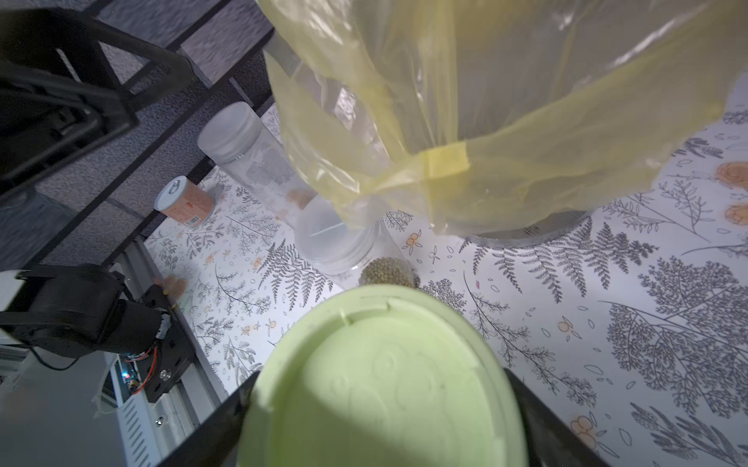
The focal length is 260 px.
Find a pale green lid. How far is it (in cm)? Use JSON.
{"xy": [383, 385], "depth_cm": 8.4}
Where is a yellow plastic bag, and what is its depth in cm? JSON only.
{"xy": [427, 81], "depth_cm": 9.6}
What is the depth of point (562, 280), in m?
0.235
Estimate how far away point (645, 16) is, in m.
0.086
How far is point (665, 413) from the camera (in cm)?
17.4
